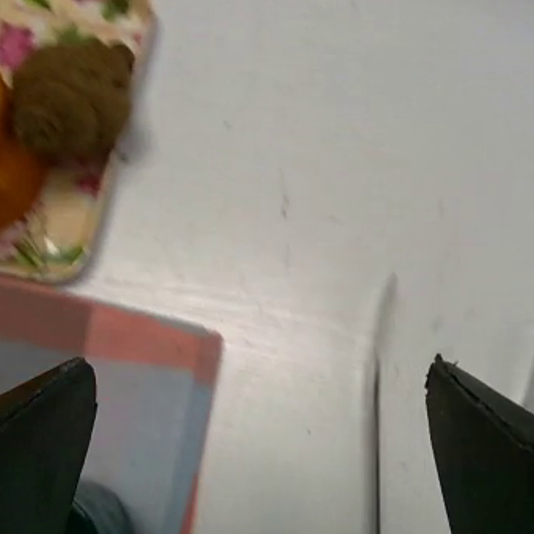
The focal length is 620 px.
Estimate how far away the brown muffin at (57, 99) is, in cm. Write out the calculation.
True span ≈ 6.6 cm
Edge pixels: (14, 99), (131, 99)
Apparent span = 131 − 14 = 117 px
Depth = focal length × true span / apparent span = 620 × 6.6 / 117 = 35.0 cm
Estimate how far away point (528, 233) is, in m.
0.422
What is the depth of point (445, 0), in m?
0.452
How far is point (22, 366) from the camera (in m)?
0.377
